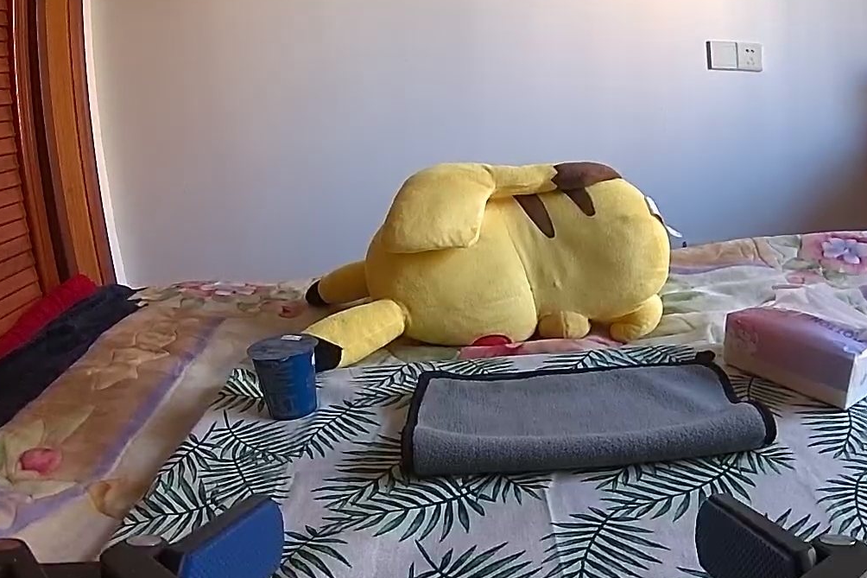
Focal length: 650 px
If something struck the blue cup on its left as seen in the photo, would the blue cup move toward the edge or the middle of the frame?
The middle
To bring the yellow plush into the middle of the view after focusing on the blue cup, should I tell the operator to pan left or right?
Right
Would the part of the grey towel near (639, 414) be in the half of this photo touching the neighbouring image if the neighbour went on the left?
No
